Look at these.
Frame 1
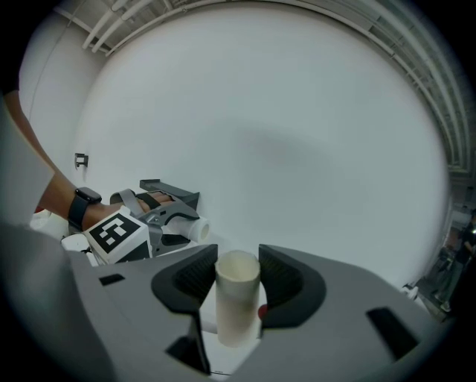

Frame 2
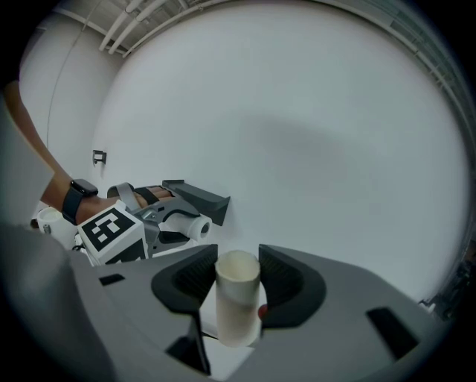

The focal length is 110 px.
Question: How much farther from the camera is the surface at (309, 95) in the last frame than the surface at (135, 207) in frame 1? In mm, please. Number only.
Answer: 99

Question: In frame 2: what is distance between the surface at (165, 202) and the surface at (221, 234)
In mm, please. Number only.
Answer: 215

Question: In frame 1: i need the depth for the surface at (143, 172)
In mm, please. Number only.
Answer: 352

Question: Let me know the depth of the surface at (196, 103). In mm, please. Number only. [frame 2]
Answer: 306

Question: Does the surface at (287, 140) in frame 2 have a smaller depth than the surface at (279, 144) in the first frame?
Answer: Yes.

